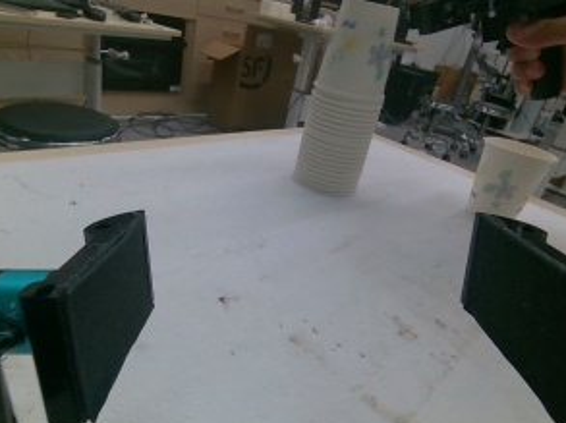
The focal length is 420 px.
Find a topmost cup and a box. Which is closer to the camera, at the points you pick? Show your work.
Topmost cup: at (354, 70), depth: about 38.8 cm
Box: at (254, 66), depth: about 264.2 cm
Depths: 38.8 < 264.2
Closer to the camera: topmost cup
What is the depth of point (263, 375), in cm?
21.2
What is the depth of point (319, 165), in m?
0.430
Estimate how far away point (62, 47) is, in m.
2.025
